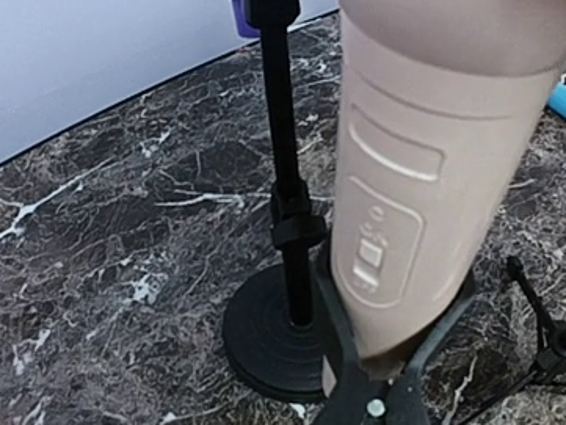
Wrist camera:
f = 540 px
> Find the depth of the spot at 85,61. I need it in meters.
0.564m from the camera.
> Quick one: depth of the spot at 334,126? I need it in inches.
21.9in from the camera.
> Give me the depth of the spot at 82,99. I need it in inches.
Approximately 23.1in.
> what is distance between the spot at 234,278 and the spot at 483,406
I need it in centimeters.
~21.1cm
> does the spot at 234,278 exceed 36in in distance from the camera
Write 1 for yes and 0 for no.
0
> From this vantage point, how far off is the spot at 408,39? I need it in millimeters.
Around 61mm.
